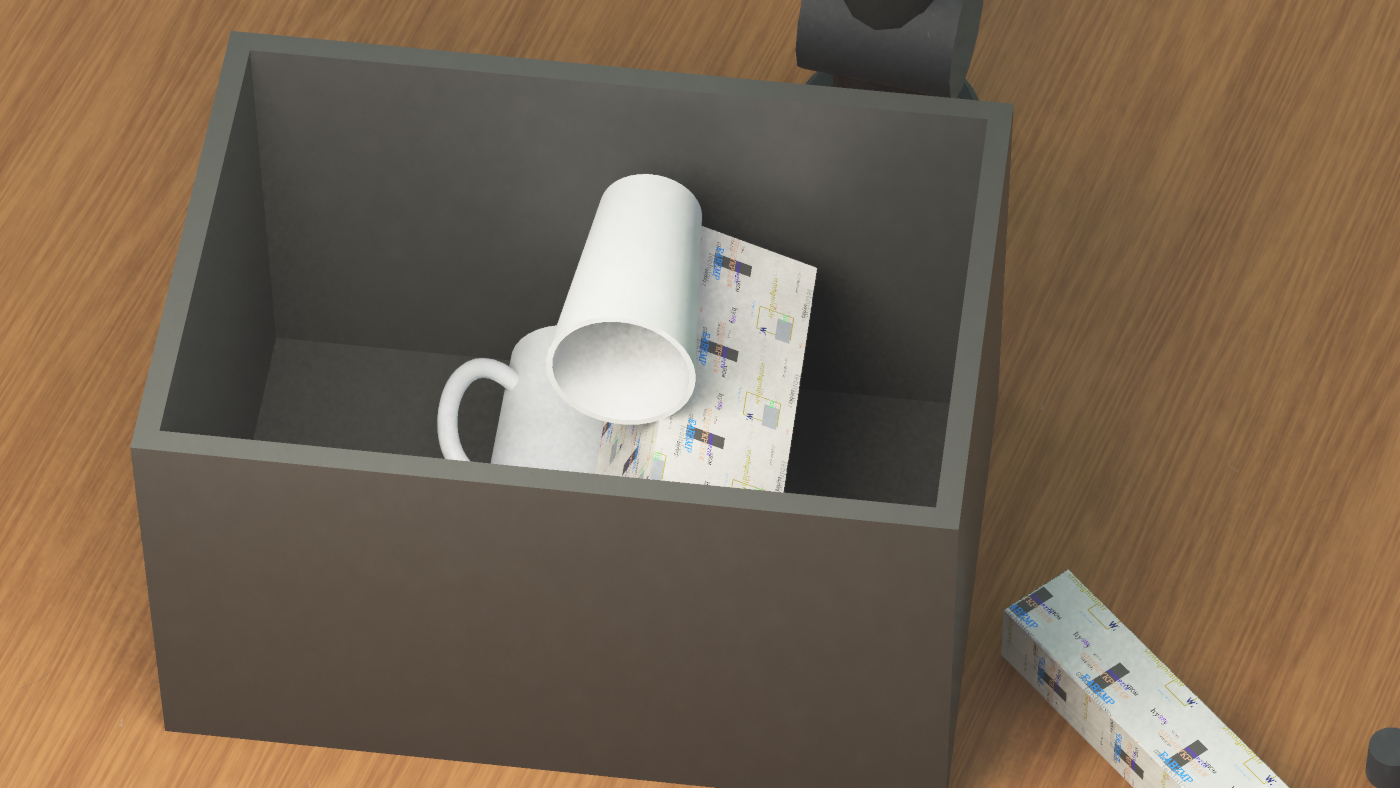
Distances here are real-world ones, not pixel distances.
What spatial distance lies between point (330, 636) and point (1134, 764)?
1.277 ft

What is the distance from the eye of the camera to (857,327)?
3025 millimetres

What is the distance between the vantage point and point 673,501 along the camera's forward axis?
274.7 cm

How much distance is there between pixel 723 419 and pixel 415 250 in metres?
0.222

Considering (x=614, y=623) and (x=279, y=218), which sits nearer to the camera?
(x=614, y=623)

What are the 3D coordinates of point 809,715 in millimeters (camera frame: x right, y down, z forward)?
(52, 152, 2860)

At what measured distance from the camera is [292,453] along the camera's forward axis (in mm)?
2765

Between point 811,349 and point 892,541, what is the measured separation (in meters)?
0.309

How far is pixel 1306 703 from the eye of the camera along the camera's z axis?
2.946m

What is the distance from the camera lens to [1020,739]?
293.3cm

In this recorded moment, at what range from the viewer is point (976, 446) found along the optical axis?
9.353 ft

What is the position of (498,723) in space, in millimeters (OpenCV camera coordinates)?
(-96, 158, 2898)

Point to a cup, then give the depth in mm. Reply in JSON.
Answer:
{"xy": [632, 306], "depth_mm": 2833}

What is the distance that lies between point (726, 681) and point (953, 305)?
26.2 centimetres

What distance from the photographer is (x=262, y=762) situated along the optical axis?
2.926 m

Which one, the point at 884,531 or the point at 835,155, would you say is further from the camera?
the point at 835,155

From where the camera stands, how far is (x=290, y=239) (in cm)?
302.9
